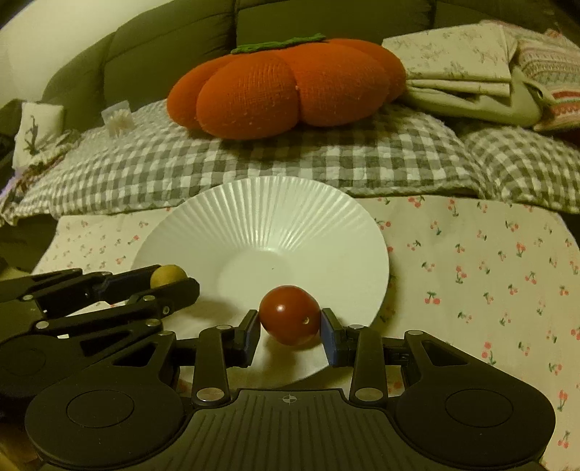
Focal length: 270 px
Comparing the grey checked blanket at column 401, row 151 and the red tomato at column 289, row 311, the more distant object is the grey checked blanket.
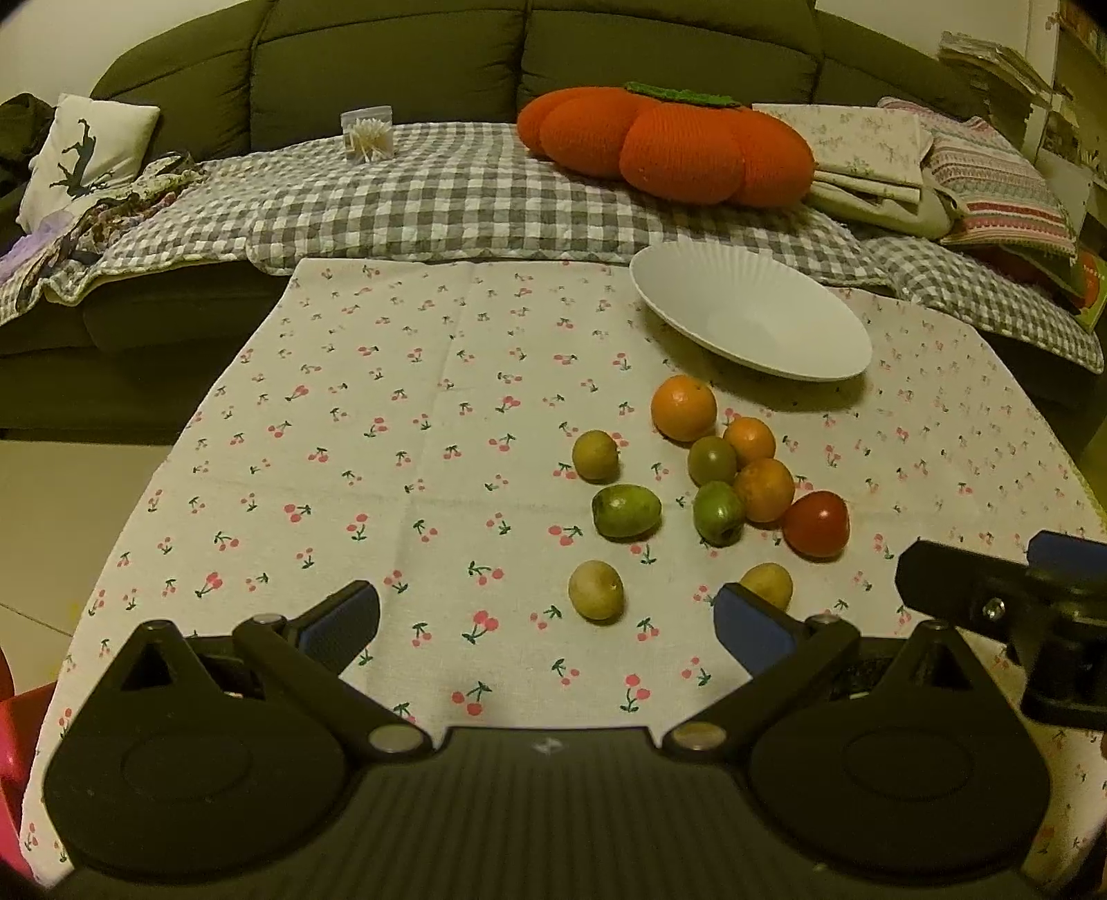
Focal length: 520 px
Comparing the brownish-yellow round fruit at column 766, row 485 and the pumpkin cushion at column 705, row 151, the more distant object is the pumpkin cushion.
